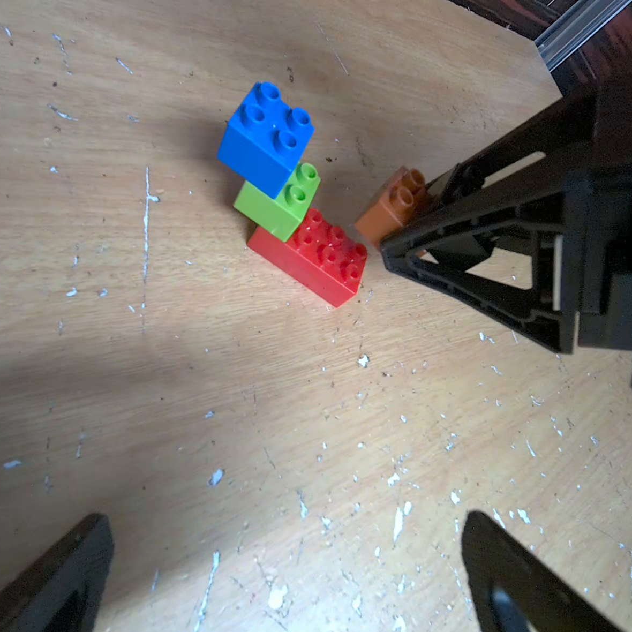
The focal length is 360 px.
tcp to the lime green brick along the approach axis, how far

around 0.115 m

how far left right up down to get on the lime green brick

right 0.001 m and up 0.054 m

